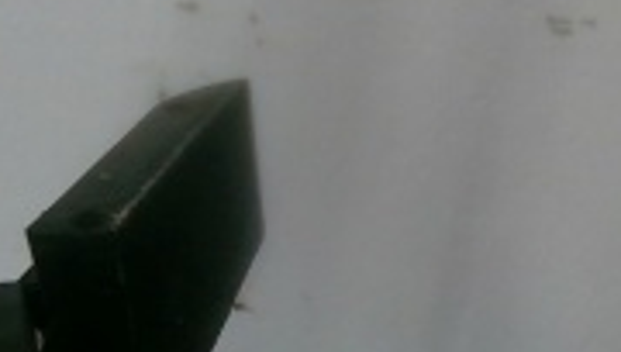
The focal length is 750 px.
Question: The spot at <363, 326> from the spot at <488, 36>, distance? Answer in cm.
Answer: 10.6

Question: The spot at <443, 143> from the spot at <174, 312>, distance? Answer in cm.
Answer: 17.2

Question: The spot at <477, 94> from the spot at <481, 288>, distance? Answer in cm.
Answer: 6.4

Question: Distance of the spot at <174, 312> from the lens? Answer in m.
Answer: 0.085

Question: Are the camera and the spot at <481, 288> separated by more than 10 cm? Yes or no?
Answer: Yes.

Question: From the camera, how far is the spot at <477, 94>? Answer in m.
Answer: 0.240

